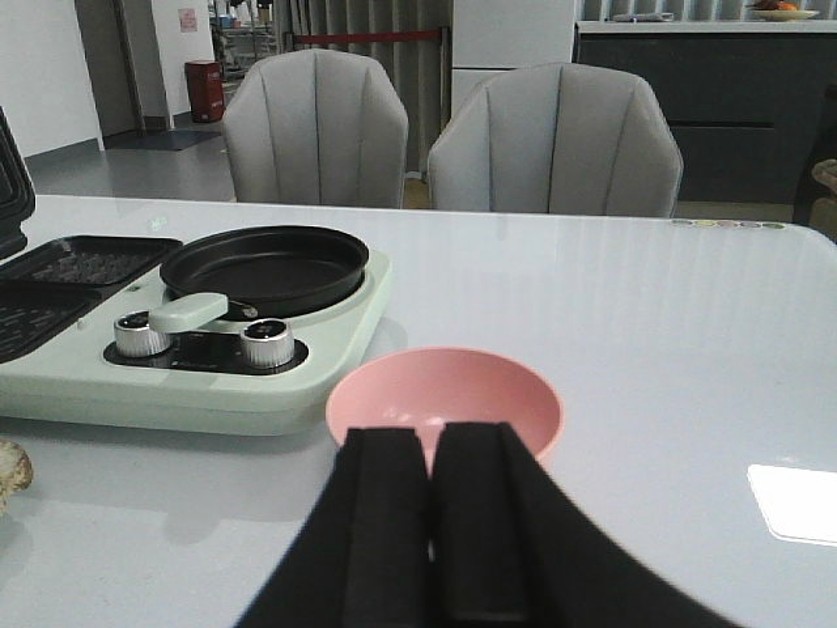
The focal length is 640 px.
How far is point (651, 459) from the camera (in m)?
0.407
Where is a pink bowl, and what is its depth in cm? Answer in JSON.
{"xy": [420, 389], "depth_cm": 41.4}
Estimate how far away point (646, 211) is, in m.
1.202
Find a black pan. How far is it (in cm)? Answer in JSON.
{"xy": [275, 271], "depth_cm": 55.7}
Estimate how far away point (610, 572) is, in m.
0.074
